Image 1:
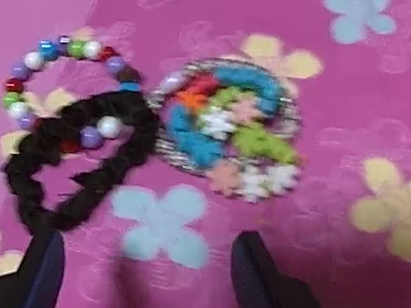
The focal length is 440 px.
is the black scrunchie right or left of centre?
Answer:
left
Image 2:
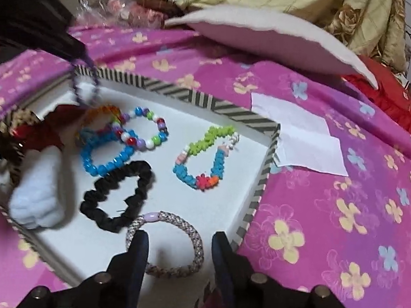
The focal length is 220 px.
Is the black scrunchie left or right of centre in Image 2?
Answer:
left
